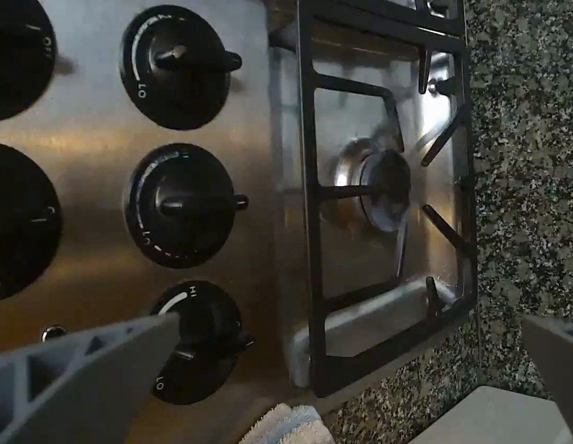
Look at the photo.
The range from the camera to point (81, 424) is eight centimetres.
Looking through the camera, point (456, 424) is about forty-eight centimetres away.
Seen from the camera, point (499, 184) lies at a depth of fifty-four centimetres.
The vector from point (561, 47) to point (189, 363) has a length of forty-six centimetres.
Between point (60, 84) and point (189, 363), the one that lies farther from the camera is point (189, 363).
